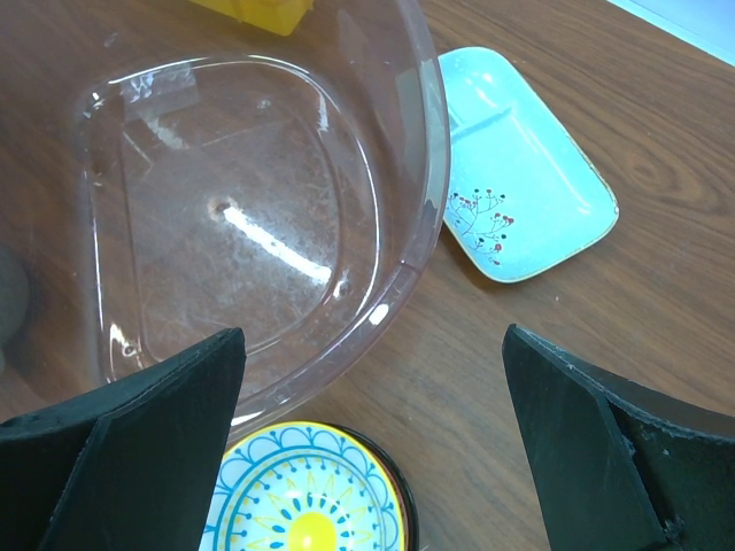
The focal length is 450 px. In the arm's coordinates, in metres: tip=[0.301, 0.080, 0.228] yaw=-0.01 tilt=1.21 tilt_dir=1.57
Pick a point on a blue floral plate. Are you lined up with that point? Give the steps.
Blue floral plate: at (300, 487)
Going straight down, the gripper lands at: (384, 396)
Offset right in the image ≈ -0.051 m
Offset up in the image ≈ -0.061 m
Image right, in the arm's axes = (cos(yaw), sin(yaw)) = (cos(-0.01), sin(-0.01)) = (1.000, -0.010)
Image up, in the arm's axes = (-sin(yaw), cos(yaw)) = (0.010, 1.000)
Move = offset right × image right + offset up × image up = -0.051 × (1.000, -0.010) + (-0.061) × (0.010, 1.000) = (-0.052, -0.060) m
Target = tip + move = (0.301, 0.080) + (-0.052, -0.060) = (0.249, 0.020) m
Length of the move = √((-0.052)² + (-0.060)²) = 0.079 m
Lined up (within 0.02 m)? 0.079 ≥ 0.02, so no
